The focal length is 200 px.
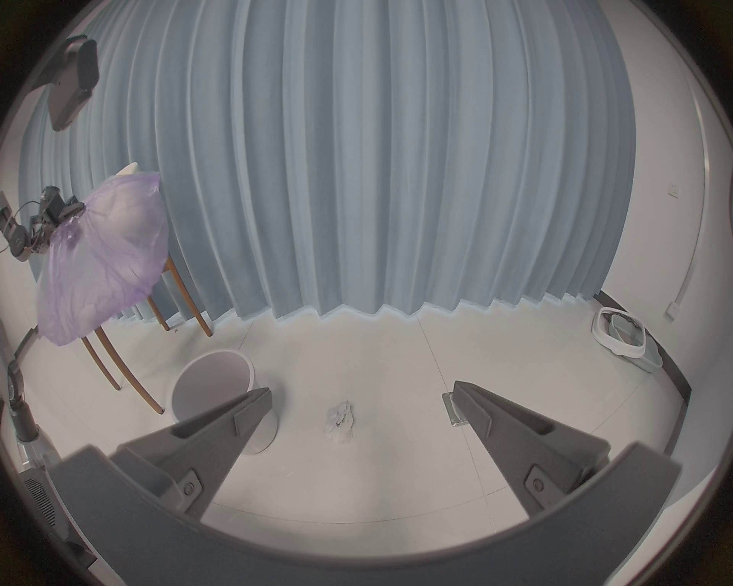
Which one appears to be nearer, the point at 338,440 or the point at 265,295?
the point at 338,440

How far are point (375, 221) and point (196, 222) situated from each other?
754mm

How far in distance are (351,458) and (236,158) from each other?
1024mm

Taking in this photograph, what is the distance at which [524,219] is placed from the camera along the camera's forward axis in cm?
67.1

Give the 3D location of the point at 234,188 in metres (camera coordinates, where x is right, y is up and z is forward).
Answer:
(-0.504, 0.404, 0.619)

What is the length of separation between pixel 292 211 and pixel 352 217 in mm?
234

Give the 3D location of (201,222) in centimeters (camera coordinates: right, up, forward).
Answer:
(-70.8, 30.5, 67.1)

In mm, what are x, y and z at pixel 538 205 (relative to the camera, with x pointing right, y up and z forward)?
(734, 373, 627)

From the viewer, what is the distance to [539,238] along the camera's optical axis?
0.702 m

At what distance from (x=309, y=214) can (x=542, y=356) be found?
1100 mm

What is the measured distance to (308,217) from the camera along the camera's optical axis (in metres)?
0.650

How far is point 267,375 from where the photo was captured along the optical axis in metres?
0.640

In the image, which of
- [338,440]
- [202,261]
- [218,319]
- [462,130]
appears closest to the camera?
[338,440]

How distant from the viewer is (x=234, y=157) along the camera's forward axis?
560 mm

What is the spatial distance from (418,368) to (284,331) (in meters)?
0.585

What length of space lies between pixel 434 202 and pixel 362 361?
2.094ft

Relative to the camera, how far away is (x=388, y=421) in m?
0.512

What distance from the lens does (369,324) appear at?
0.872m

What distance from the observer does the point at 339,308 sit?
0.977m

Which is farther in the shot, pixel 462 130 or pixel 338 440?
pixel 462 130

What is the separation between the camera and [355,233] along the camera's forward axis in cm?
72.9

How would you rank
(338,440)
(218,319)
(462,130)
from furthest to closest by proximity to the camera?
(218,319), (462,130), (338,440)

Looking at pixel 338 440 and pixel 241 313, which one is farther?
pixel 241 313
